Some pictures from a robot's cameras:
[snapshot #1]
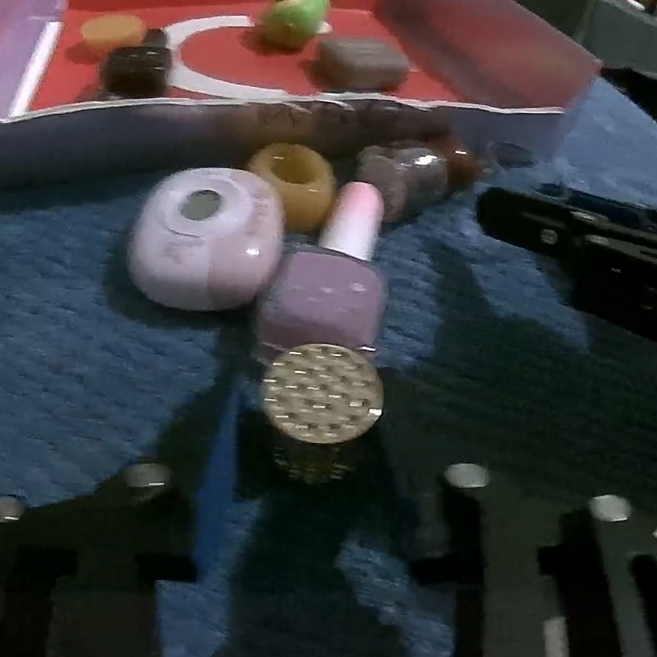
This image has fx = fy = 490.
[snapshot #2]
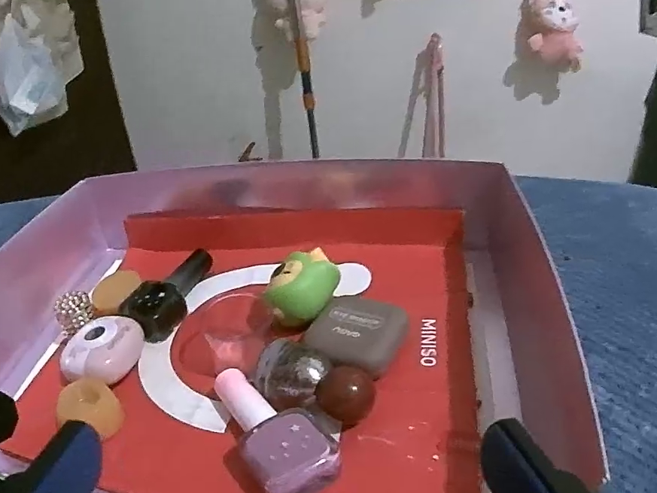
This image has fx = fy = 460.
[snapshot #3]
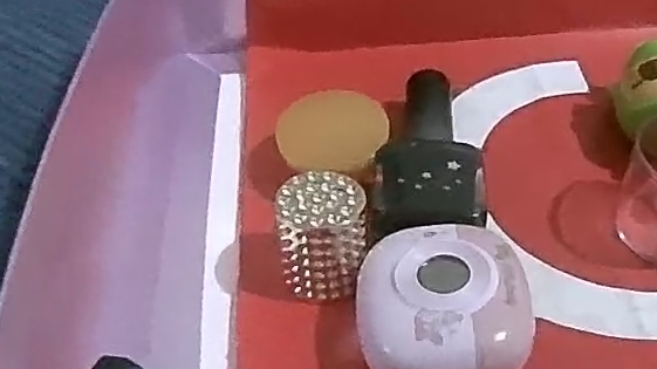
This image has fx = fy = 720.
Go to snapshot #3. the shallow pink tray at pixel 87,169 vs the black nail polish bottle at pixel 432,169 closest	the shallow pink tray
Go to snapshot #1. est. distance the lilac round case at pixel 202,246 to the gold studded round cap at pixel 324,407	6 cm
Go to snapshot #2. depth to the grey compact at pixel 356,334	23 cm
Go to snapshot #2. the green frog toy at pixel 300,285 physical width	4 cm
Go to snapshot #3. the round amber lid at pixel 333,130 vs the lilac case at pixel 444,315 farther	the round amber lid
